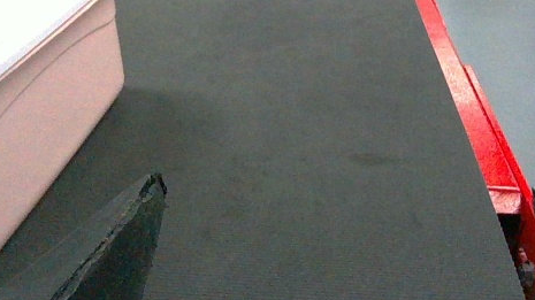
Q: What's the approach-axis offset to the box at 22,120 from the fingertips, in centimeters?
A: 18.8
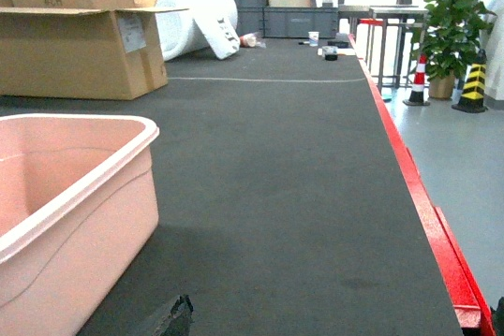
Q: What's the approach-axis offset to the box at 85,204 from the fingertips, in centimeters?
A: 21.2
